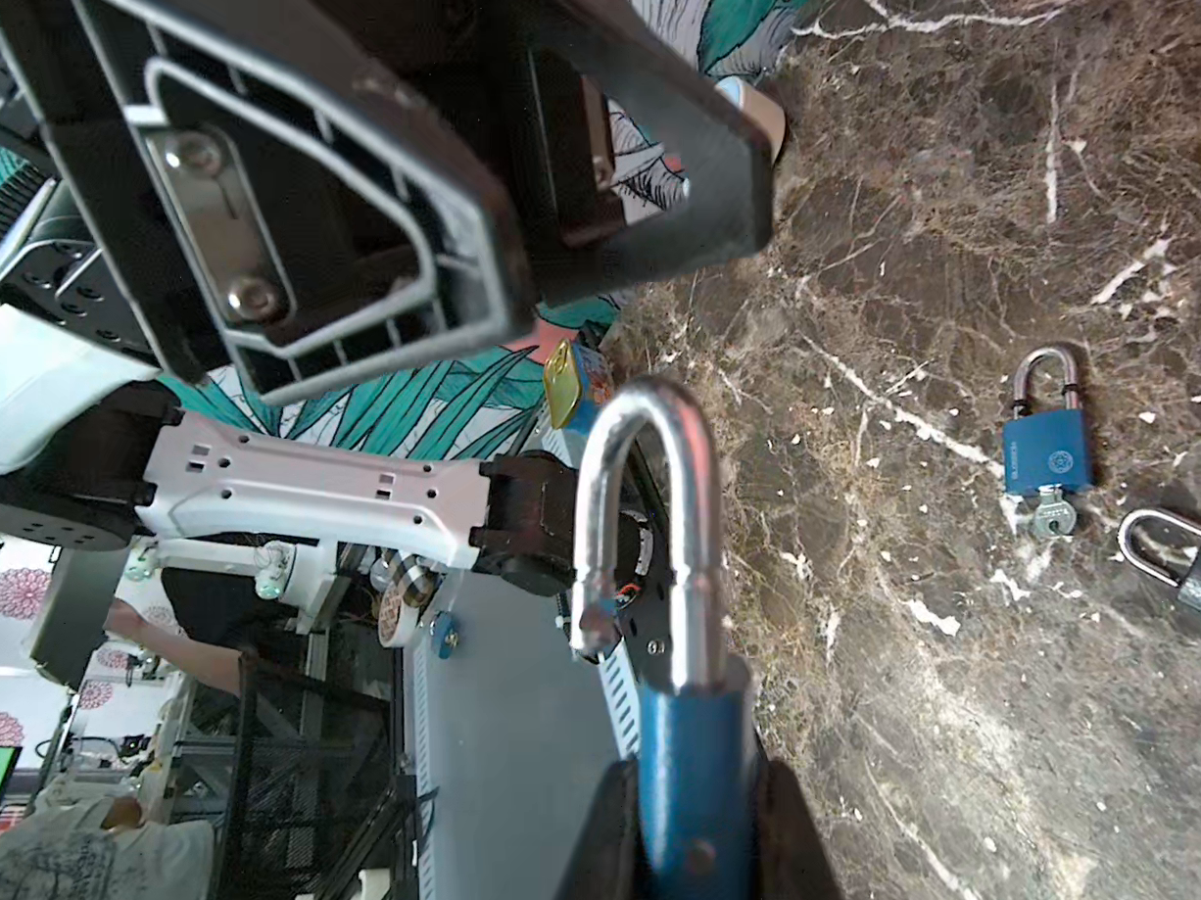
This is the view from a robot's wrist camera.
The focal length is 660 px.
Query: Wedging a spacer between the steel shackle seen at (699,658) and the blue padlock, should it be placed just left or right of the steel shackle in the image?
A) right
B) left
Result: A) right
Query: Put a dot at the midpoint of the blue padlock and the steel shackle: is the steel shackle to the dot's left or right?
A) left
B) right
Result: A) left
Query: First claim: the blue padlock is not nearer the camera than the steel shackle. Second claim: the steel shackle is not nearer the camera than the blue padlock. Which is mistaken, the second claim or the first claim?
A) the first claim
B) the second claim
Result: B) the second claim
Query: Someone ordered these by distance from the lens, farthest first: the steel shackle, then the blue padlock. Is that correct or wrong?
A) wrong
B) correct
Result: A) wrong
